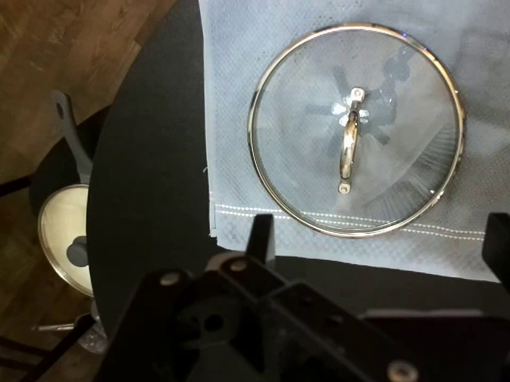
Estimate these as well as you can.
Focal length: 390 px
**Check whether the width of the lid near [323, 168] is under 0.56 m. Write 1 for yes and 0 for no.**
1

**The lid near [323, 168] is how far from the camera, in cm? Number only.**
48.5

